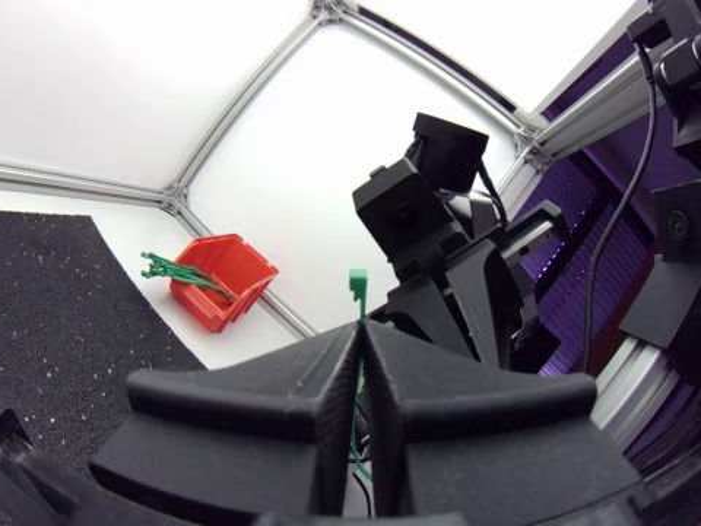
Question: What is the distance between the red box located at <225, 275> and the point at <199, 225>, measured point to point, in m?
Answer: 0.224 meters

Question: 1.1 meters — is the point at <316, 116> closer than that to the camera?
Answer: Yes

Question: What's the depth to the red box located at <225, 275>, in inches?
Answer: 29.4 inches

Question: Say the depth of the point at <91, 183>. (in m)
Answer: 0.555 meters

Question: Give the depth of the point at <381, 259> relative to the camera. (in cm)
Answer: 82.2 centimeters

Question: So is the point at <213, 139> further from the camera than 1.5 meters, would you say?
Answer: No

